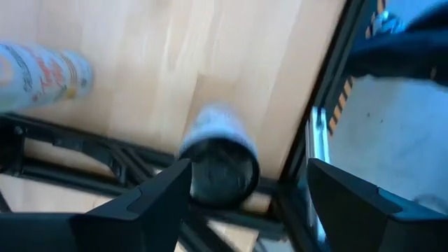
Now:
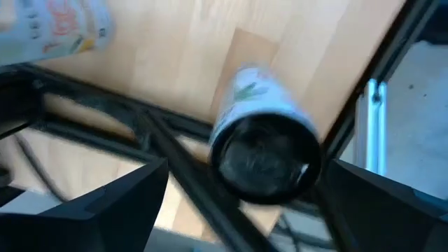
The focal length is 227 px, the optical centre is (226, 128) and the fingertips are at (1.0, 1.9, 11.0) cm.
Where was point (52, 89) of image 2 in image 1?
[33, 134]
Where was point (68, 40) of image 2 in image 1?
[53, 90]
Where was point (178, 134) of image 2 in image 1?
[152, 167]
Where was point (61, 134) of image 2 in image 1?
[37, 177]
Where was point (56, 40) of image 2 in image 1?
[44, 91]
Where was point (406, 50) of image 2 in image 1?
[340, 83]
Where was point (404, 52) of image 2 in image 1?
[336, 85]
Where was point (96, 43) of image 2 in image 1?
[77, 91]
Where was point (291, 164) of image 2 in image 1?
[238, 174]
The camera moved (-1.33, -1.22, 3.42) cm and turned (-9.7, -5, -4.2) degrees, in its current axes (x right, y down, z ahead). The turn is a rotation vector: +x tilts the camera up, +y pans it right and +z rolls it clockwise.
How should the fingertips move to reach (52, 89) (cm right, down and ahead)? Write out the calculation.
Same point in image 1: (33, 134)
Lens distortion: small, but there's too little parallax to triangulate reliably
Estimated depth: about 24.1 cm
Right of the camera = (x - centre x) * depth / focal length = (52 - 226) * 24.1 / 227 = -18.5 cm
Down from the camera = (y - centre y) * depth / focal length = (89 - 128) * 24.1 / 227 = -4.1 cm
Offset = (right, down, depth) - fingertips = (-18.5, -4.1, 24.1) - (1.0, 1.9, 11.0) = (-19.5, -6.0, 13.1) cm
Between the fingers? no
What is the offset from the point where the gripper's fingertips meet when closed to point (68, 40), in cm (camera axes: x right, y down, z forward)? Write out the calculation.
Same point in image 1: (53, 90)
Lens distortion: small, but there's too little parallax to triangulate reliably
Estimated depth: about 17.4 cm
Right of the camera = (x - centre x) * depth / focal length = (68 - 226) * 17.4 / 227 = -12.1 cm
Down from the camera = (y - centre y) * depth / focal length = (40 - 128) * 17.4 / 227 = -6.7 cm
Offset = (right, down, depth) - fingertips = (-12.1, -6.7, 17.4) - (1.0, 1.9, 11.0) = (-13.1, -8.6, 6.4) cm
Between the fingers? no
